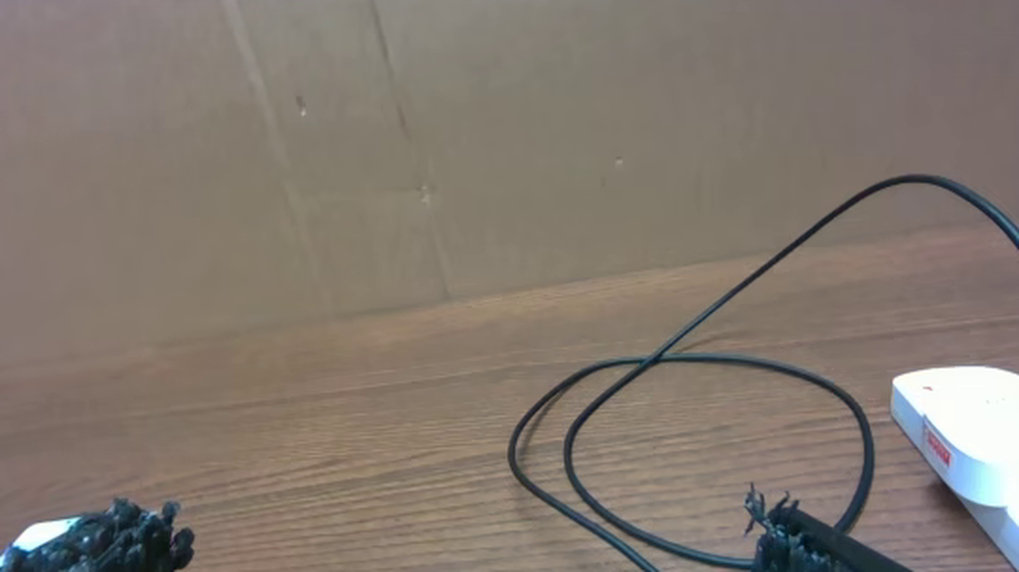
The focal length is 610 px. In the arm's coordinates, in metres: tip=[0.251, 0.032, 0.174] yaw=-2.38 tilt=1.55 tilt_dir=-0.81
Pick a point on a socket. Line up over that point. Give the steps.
Socket: pixel (982, 438)
Spot straight below the gripper: below the picture
Offset right in the picture ~ 0.200 m
Offset up in the picture ~ 0.148 m
Picture right, in the arm's axes = (cos(yaw), sin(yaw)) = (cos(-2.38), sin(-2.38)) = (-0.724, -0.690)
Picture up, in the arm's axes = (-sin(yaw), cos(yaw)) = (0.690, -0.724)
Move = offset right * picture right + offset up * picture up = 0.200 * (-0.724, -0.690) + 0.148 * (0.690, -0.724) = (-0.043, -0.245) m
Goal = tip + move = (0.251, 0.032) + (-0.043, -0.245) = (0.208, -0.213) m
Distance to move = sqrt((-0.043)**2 + (-0.245)**2) = 0.249 m
Lined up already (within 0.02 m)? 0.249 >= 0.02, so no
